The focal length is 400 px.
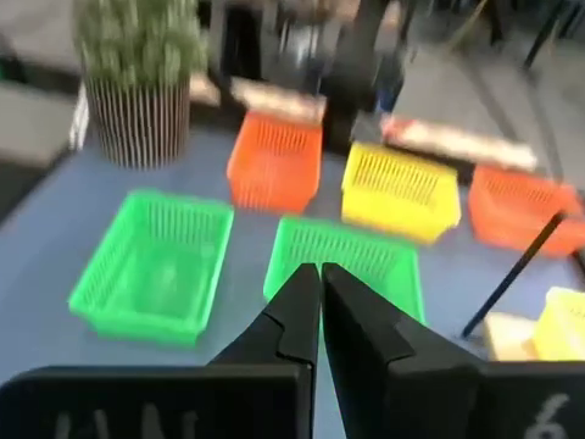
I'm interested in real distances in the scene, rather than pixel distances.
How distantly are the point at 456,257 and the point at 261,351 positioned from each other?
19.79 inches

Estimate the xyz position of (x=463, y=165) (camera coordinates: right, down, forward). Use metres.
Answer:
(0.291, -0.092, 0.675)

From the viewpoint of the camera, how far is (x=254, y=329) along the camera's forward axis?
0.223 ft

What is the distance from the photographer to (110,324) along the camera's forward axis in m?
0.336

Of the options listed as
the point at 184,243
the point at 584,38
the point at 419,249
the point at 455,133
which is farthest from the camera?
the point at 584,38

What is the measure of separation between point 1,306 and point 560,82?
481.8 centimetres

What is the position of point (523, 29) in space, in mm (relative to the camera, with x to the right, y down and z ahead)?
(2417, -1983, 4125)

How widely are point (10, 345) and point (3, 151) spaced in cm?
29.4

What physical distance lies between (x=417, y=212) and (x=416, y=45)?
397.2 cm

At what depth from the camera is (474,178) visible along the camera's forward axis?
607 millimetres

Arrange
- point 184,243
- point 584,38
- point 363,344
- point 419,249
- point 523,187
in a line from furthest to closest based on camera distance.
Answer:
point 584,38 > point 523,187 > point 419,249 > point 184,243 > point 363,344

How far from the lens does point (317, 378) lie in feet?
1.174

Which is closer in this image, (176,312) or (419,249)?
(176,312)

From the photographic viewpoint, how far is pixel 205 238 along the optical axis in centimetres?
44.1

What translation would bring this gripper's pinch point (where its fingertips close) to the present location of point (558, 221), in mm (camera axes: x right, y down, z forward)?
(216, -17, 226)

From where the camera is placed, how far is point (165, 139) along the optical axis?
531 millimetres

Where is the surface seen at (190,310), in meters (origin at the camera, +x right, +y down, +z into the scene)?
(-0.099, 0.088, 0.385)

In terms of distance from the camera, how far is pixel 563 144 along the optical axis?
2894 mm

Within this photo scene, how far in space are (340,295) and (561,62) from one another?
533.8 cm

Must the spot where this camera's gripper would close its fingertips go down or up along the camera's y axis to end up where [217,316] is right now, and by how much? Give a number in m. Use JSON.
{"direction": "down", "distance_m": 0.076}

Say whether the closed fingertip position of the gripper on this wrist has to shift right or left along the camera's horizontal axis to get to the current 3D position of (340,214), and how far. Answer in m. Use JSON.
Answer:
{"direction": "right", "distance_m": 0.055}

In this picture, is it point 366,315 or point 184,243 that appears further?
point 184,243

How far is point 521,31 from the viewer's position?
13.581 ft

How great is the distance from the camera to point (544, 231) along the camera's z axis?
0.342 metres

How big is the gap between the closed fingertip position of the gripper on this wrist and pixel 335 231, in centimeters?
32.3

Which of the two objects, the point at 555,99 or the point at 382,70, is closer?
the point at 382,70

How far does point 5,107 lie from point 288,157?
16.59 inches
